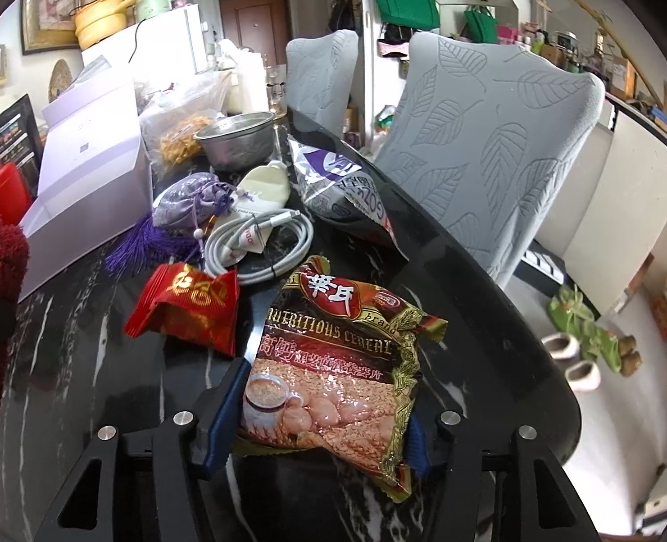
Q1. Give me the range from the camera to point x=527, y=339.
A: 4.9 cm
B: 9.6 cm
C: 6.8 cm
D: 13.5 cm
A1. D: 13.5 cm

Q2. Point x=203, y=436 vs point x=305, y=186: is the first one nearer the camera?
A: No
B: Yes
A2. B: Yes

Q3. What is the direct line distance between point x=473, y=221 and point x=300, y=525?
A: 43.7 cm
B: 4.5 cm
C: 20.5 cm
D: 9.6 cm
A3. A: 43.7 cm

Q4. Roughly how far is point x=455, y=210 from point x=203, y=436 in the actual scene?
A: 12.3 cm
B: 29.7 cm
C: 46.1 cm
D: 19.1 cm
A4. C: 46.1 cm

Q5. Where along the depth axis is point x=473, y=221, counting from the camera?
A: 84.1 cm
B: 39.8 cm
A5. B: 39.8 cm

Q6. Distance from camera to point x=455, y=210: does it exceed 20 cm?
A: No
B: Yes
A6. B: Yes

